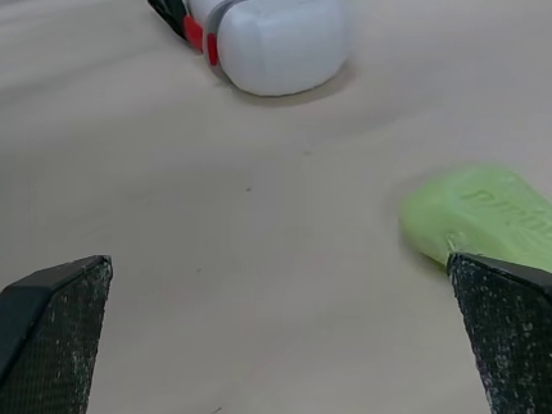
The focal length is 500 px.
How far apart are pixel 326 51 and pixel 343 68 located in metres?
0.026

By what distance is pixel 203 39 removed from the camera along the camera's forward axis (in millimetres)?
257

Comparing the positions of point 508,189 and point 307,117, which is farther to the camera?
point 307,117

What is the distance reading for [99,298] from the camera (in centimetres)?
9.4

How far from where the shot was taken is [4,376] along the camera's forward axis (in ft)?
0.183

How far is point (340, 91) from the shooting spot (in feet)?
0.814

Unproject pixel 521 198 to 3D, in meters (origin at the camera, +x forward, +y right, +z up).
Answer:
(0.158, 0.074, 0.002)

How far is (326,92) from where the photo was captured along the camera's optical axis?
0.815ft

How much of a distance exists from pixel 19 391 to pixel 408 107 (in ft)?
0.682

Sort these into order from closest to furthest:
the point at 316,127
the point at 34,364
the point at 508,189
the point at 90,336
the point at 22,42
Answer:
the point at 34,364
the point at 90,336
the point at 508,189
the point at 316,127
the point at 22,42

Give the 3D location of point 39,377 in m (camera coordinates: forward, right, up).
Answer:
(0.064, -0.032, -0.023)

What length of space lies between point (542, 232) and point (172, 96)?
0.185 meters

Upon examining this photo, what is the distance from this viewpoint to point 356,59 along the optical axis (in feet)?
0.888

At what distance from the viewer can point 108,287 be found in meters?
0.100

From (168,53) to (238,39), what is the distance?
80 millimetres

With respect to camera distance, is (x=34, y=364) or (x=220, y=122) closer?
(x=34, y=364)

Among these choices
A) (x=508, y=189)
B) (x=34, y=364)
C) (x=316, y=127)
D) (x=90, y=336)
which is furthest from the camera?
(x=316, y=127)

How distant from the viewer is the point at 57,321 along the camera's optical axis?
7.1 cm

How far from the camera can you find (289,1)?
247mm

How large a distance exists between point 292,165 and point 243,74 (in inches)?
2.26

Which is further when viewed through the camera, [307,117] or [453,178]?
[307,117]

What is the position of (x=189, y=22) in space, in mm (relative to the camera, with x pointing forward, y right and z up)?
(277, -48, 101)

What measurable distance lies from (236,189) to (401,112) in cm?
8.5
